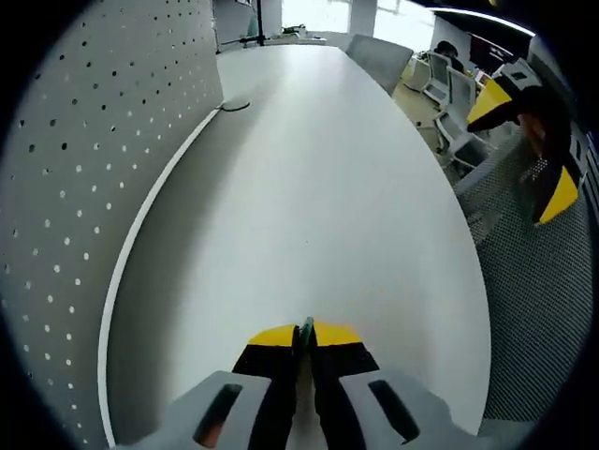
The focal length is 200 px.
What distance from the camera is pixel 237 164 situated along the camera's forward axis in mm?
207

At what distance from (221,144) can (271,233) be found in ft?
0.518

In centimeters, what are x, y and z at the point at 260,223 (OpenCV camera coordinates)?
(-3.4, -0.6, 16.7)

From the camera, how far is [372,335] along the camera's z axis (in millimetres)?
120

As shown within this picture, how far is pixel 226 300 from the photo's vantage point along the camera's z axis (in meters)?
0.132

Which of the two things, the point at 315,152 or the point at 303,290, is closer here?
the point at 303,290

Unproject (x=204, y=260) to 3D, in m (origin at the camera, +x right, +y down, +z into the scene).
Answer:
(-0.079, 0.024, 0.148)

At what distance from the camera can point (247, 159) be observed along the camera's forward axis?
0.211 meters

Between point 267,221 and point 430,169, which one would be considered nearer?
point 267,221

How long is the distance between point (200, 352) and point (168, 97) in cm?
27.1

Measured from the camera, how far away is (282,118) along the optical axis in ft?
0.870

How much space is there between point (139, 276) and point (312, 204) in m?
0.177

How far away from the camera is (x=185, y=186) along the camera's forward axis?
7.51 inches

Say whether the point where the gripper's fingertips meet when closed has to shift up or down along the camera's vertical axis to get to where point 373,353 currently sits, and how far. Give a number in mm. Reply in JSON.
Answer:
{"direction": "down", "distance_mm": 35}

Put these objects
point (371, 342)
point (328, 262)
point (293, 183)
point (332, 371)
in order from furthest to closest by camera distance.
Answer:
point (293, 183), point (328, 262), point (371, 342), point (332, 371)

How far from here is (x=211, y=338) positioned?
116 millimetres

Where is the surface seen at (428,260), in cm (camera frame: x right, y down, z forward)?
(11.3, 2.6, 15.0)

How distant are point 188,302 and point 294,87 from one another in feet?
1.437

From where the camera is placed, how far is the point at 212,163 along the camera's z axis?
0.209 meters

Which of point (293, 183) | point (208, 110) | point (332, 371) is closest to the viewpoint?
point (332, 371)

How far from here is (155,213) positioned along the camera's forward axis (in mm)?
172

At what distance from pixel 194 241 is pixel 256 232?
0.058 m

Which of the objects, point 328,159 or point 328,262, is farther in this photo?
point 328,159

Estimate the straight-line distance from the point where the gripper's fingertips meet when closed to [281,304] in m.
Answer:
0.014

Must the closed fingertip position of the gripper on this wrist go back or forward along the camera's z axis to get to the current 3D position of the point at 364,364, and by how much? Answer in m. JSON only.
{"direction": "back", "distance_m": 0.063}

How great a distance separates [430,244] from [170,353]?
0.241 metres

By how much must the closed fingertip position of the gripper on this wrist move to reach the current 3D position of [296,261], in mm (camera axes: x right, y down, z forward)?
(-1, -28, 25)
